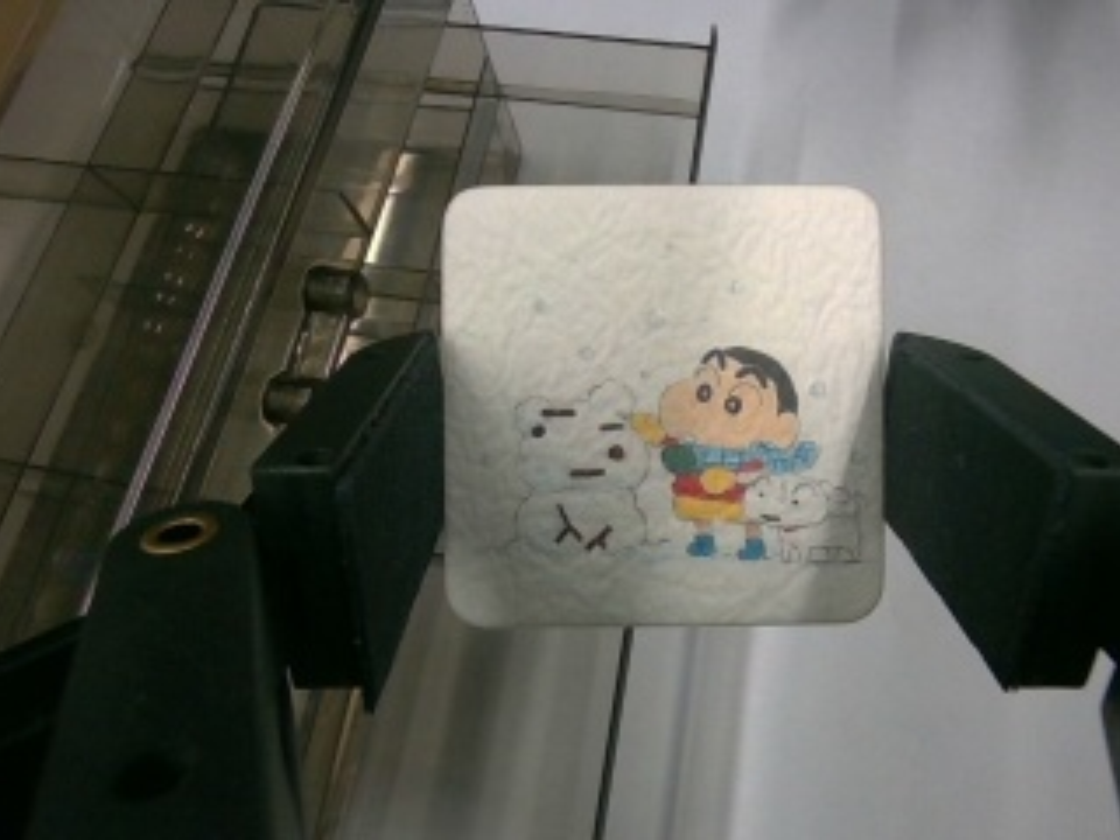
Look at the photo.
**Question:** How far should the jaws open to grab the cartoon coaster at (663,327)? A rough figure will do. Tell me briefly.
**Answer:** Probably around 5 centimetres.

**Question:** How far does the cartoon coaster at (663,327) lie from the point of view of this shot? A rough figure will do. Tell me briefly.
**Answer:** 10 centimetres from the camera.

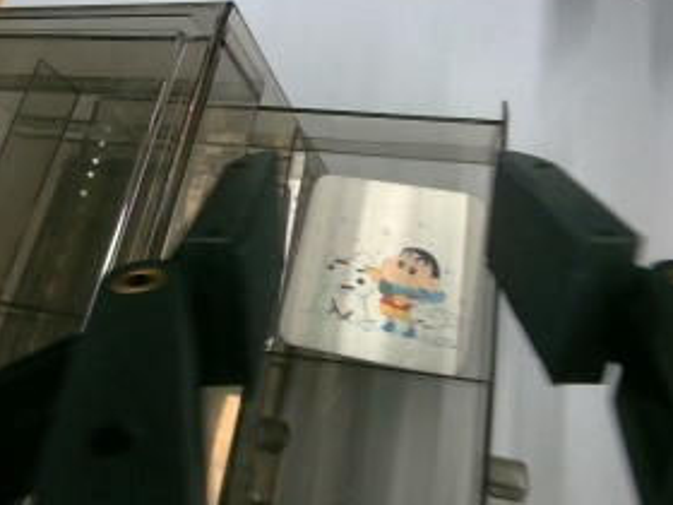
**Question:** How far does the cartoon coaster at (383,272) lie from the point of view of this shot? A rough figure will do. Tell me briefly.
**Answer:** 16 centimetres from the camera.

